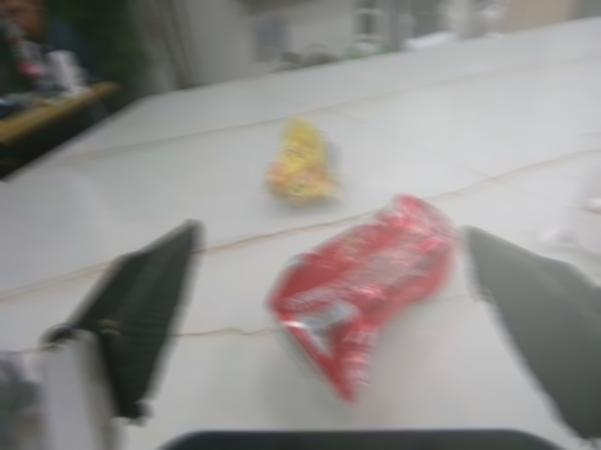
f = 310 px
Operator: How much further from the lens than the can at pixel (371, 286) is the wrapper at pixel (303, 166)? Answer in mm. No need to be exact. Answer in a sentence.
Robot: The additional distance from the camera to the wrapper at pixel (303, 166), beyond the can at pixel (371, 286), is 159 mm.
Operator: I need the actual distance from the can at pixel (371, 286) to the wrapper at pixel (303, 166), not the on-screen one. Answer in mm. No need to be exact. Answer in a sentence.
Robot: The 3D distance between the can at pixel (371, 286) and the wrapper at pixel (303, 166) comes to 178 mm.
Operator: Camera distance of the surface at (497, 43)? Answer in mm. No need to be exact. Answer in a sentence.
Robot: Seen from the camera, the surface at (497, 43) lies at a depth of 603 mm.
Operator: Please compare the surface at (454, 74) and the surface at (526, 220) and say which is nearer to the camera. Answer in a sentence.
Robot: For the surface at (454, 74) versus the surface at (526, 220), closer to the camera is the surface at (526, 220).
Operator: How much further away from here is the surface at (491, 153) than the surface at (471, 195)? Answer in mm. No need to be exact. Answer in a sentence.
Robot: The depth gap between the surface at (471, 195) and the farther surface at (491, 153) is 44 mm.
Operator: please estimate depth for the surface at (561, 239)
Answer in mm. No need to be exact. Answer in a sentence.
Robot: Relative to the camera, the surface at (561, 239) sits at a depth of 214 mm.
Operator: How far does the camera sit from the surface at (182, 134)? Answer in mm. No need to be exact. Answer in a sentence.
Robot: From the viewpoint of this photo, the surface at (182, 134) is 598 mm away.
